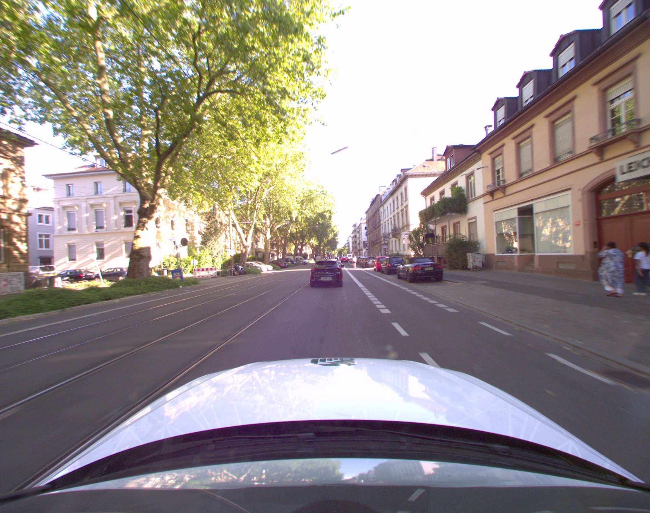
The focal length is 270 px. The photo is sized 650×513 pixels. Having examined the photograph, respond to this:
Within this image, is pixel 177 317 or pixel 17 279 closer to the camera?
pixel 177 317

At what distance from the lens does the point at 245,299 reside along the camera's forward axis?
1049 centimetres

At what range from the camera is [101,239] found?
1260 inches

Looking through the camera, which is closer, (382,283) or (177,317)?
(177,317)

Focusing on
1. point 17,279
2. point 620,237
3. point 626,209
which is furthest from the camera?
point 17,279

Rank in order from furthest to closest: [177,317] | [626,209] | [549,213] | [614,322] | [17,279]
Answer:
[17,279], [549,213], [626,209], [177,317], [614,322]

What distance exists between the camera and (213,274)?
1090 inches

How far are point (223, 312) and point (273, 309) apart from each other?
1.45m

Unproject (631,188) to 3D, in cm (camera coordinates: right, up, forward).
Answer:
(1083, 236, 937)

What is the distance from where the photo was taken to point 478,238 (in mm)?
19235

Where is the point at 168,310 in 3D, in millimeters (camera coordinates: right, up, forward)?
(-5196, -1775, 9102)

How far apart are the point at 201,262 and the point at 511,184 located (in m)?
34.4

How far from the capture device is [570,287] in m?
9.21

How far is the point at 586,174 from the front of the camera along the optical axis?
10766 mm

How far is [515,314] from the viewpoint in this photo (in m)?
6.57

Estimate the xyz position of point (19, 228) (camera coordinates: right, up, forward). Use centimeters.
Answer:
(-2070, 189, 1872)

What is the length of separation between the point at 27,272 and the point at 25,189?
18.8 feet

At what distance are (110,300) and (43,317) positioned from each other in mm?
3139

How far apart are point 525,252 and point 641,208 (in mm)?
4802

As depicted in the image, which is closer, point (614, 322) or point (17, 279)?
point (614, 322)

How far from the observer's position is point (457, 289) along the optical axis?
36.0 ft

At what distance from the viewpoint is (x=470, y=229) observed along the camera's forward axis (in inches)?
808

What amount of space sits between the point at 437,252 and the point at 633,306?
58.1ft
